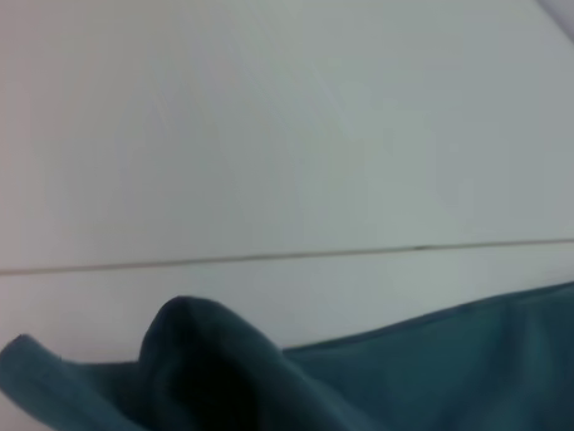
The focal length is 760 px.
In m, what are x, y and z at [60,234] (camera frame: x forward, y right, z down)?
(0.392, -0.115, 0.010)

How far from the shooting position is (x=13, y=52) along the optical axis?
1.534 ft

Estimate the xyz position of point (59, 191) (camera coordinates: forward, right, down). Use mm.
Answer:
(410, -121, -13)

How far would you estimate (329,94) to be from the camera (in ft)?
1.990

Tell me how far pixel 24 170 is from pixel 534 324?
330 millimetres

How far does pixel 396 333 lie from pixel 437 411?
0.167ft

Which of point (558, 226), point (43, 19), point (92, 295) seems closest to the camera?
point (92, 295)

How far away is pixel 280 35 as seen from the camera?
63.4cm

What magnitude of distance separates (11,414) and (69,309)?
0.060 meters

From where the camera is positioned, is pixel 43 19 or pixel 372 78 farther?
pixel 372 78

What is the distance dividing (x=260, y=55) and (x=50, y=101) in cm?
19.5

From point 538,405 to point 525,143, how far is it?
0.318 metres

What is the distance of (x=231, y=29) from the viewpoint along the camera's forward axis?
60.4 cm

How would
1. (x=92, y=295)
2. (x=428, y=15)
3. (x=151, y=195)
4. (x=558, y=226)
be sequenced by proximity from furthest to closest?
(x=428, y=15)
(x=558, y=226)
(x=151, y=195)
(x=92, y=295)

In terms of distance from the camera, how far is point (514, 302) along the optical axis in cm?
52.2

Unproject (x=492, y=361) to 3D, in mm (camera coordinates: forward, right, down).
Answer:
(467, 125, 89)

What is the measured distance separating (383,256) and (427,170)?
0.125 metres

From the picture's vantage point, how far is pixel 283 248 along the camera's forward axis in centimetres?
46.2

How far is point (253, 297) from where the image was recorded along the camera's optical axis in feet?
1.391

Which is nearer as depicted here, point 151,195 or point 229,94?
point 151,195

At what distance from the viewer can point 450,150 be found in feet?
2.091

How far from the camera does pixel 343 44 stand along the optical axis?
0.673 metres
